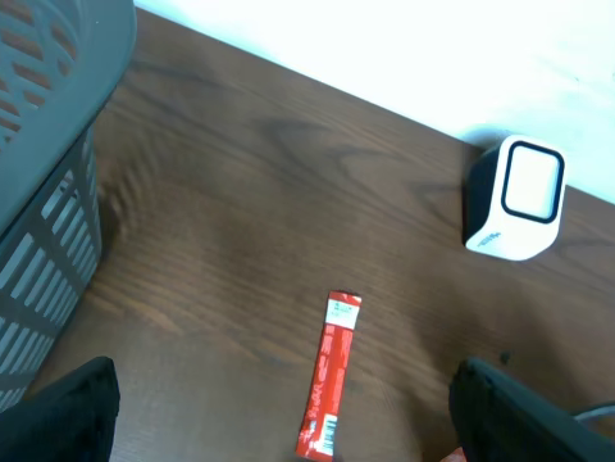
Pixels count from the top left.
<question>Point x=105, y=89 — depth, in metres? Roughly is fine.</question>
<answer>About 0.15 m.</answer>
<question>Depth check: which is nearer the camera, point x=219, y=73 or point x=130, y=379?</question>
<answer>Point x=130, y=379.</answer>
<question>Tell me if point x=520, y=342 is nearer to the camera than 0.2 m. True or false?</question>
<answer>False.</answer>
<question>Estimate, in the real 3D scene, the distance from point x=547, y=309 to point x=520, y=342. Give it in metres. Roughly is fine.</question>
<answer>About 0.06 m.</answer>
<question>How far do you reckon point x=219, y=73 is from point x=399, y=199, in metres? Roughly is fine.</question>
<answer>About 0.27 m.</answer>
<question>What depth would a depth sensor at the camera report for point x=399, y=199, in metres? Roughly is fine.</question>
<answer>About 0.51 m.</answer>
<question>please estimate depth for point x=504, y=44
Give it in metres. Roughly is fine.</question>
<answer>About 0.45 m.</answer>
